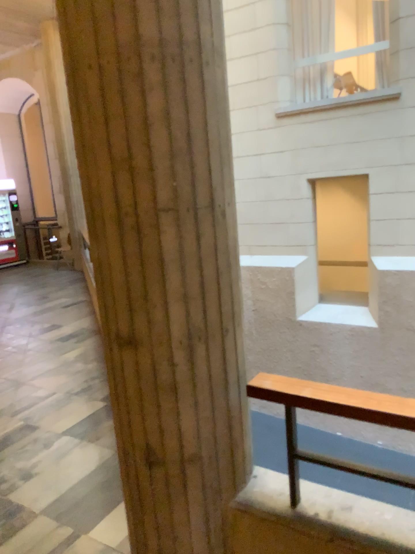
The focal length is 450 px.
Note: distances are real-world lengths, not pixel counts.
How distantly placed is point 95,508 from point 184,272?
1.58 m

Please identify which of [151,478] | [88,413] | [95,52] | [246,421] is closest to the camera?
[95,52]

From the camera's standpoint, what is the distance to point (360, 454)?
1515 millimetres

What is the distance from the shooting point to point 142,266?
1435 mm

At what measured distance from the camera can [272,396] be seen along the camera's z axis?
1.51 m

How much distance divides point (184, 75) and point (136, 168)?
31cm

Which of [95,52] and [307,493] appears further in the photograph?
[307,493]

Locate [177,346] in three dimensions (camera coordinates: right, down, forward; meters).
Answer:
(-0.10, 0.25, 1.48)

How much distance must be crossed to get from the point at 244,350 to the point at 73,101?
3.41ft

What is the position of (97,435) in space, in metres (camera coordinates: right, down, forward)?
(-0.73, 1.09, 3.01)

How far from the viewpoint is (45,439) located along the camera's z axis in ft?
9.96

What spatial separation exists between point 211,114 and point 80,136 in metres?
0.43

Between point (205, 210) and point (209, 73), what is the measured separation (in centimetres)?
42

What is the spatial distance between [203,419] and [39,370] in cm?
316

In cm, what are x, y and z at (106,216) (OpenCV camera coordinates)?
(-32, -17, 145)

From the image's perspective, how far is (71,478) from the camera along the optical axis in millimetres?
2586

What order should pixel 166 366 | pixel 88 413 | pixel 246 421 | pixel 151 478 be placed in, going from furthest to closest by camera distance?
pixel 88 413 → pixel 246 421 → pixel 151 478 → pixel 166 366

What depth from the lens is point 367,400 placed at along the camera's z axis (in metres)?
1.38

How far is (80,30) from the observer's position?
136cm

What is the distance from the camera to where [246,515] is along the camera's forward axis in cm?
163

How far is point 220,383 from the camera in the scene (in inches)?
61.7

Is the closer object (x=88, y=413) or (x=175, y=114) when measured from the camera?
(x=175, y=114)

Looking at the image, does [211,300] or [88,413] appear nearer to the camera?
[211,300]
